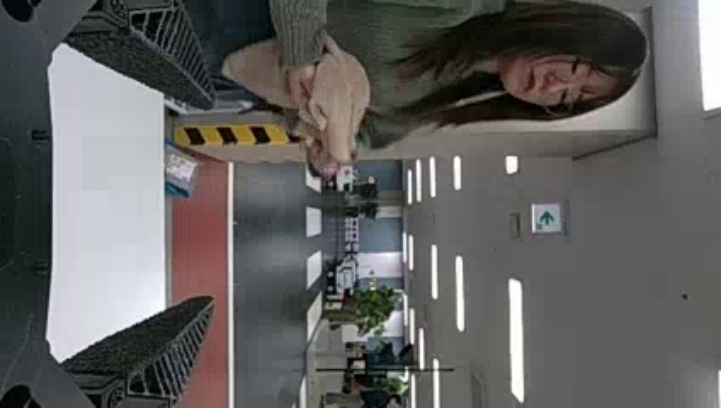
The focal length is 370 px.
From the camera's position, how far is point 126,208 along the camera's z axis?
1.451 ft

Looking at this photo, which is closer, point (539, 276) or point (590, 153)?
point (590, 153)

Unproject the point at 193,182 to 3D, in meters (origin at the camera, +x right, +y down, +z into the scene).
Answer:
(-0.919, -0.108, 2.013)

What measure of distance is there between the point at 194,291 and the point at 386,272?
8010 millimetres

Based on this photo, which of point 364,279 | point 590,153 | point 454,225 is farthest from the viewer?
point 364,279

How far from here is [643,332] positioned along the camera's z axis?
2.137 m

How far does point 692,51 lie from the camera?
5.794 feet

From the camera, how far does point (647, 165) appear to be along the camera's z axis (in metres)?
2.077

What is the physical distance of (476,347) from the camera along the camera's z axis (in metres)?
5.393

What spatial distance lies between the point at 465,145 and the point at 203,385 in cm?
233.9

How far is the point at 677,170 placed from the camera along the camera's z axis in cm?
187.0

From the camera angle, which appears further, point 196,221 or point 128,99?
point 196,221

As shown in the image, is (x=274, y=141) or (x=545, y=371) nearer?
(x=274, y=141)

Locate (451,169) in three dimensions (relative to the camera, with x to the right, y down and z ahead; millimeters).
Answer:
(1700, -623, 6902)

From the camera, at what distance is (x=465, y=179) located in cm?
597.9

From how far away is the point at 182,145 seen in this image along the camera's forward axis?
2110 millimetres

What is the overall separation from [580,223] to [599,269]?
0.378 meters

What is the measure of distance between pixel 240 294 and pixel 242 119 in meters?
1.789

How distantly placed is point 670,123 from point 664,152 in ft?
0.501

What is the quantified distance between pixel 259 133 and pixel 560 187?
2.452m

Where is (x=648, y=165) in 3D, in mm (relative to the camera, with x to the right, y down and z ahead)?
(1633, -208, 2067)

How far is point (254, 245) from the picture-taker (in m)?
3.613

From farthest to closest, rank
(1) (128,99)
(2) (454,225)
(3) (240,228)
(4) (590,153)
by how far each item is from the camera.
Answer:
(2) (454,225) → (3) (240,228) → (4) (590,153) → (1) (128,99)
